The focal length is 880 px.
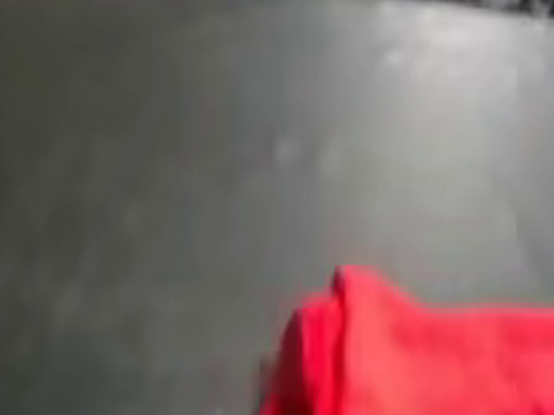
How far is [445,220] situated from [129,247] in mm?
132

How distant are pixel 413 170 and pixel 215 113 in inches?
3.88

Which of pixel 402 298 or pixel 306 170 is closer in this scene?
pixel 402 298

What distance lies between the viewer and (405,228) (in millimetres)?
361

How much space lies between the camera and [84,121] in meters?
0.408

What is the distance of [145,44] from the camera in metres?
0.486

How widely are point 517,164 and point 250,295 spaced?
6.75 inches

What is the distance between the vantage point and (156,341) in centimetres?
28.9

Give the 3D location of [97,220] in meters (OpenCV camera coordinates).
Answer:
(-0.068, 0.005, 0.344)

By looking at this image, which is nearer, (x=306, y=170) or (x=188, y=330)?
(x=188, y=330)

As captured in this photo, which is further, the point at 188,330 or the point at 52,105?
the point at 52,105

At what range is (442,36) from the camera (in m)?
0.543

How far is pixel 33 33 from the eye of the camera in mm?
480

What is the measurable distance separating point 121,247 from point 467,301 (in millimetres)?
130

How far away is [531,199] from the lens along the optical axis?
1.288 ft

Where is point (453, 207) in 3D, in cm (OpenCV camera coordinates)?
(7.7, 0.0, 37.9)

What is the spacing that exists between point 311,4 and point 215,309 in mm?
310

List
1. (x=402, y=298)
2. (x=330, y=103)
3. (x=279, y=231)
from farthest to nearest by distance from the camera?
(x=330, y=103) → (x=279, y=231) → (x=402, y=298)

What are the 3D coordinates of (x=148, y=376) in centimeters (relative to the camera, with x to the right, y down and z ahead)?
(-3.9, 5.2, 27.5)

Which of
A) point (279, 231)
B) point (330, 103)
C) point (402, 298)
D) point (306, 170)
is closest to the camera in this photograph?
point (402, 298)

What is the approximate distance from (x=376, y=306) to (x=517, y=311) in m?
0.050

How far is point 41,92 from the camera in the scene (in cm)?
42.6

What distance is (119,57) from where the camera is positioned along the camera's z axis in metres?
0.466
